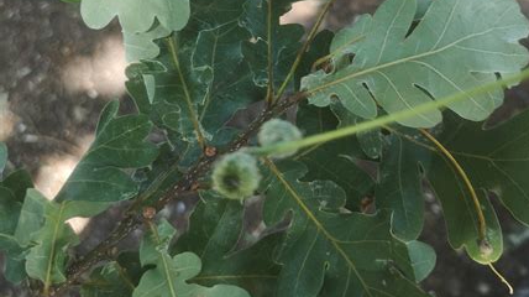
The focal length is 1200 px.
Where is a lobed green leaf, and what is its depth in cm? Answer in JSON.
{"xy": [428, 52], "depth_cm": 43.2}
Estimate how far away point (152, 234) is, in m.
0.449
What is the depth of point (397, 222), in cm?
46.6
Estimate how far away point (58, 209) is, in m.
0.429
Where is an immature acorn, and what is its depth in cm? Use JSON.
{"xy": [236, 176], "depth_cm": 37.1}
